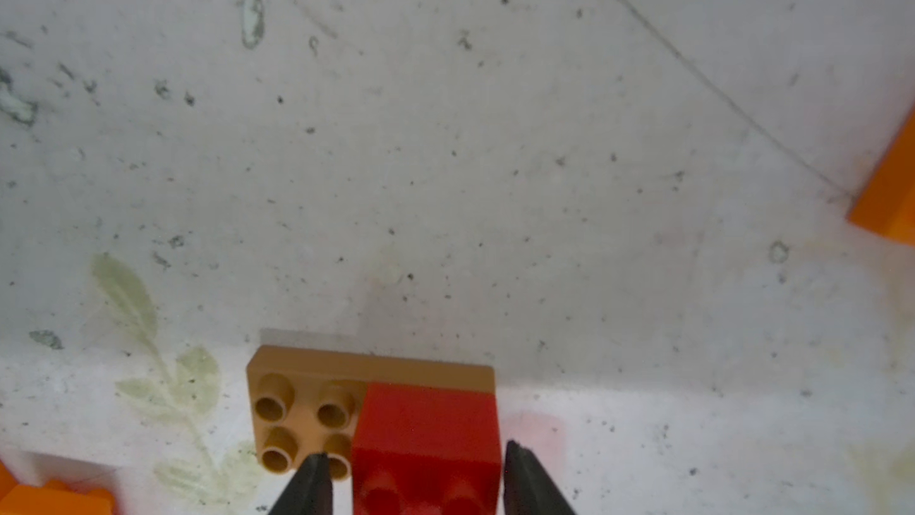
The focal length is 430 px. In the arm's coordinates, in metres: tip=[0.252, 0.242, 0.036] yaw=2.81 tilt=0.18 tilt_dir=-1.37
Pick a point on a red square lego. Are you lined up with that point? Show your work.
Red square lego: at (426, 453)
Spot straight below the gripper: (416, 476)
Gap right in the image: about 0.002 m
Gap up in the image: about 0.009 m
Image right, in the arm's axes = (cos(yaw), sin(yaw)) = (cos(2.81), sin(2.81)) = (-0.946, 0.326)
Image up, in the arm's axes = (-sin(yaw), cos(yaw)) = (-0.326, -0.946)
Move = gap right * image right + gap up * image up = 0.002 * (-0.946, 0.326) + 0.009 * (-0.326, -0.946) = (-0.005, -0.008) m
Target = tip + move = (0.252, 0.242) + (-0.005, -0.008) = (0.247, 0.234) m
Distance to move = sqrt((-0.005)^2 + (-0.008)^2) = 0.009 m
Lined up (within 0.02 m)? 0.009 < 0.02, so yes
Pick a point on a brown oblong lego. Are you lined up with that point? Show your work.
Brown oblong lego: at (311, 407)
Spot straight below the gripper: (416, 476)
Gap right in the image: about -0.028 m
Gap up in the image: about 0.004 m
Image right, in the arm's axes = (cos(yaw), sin(yaw)) = (cos(2.81), sin(2.81)) = (-0.946, 0.326)
Image up, in the arm's axes = (-sin(yaw), cos(yaw)) = (-0.326, -0.946)
Move = gap right * image right + gap up * image up = -0.028 * (-0.946, 0.326) + 0.004 * (-0.326, -0.946) = (0.025, -0.013) m
Target = tip + move = (0.252, 0.242) + (0.025, -0.013) = (0.277, 0.229) m
Distance to move = sqrt(0.025^2 + (-0.013)^2) = 0.028 m
Lined up (within 0.02 m)? 0.028 >= 0.02, so no
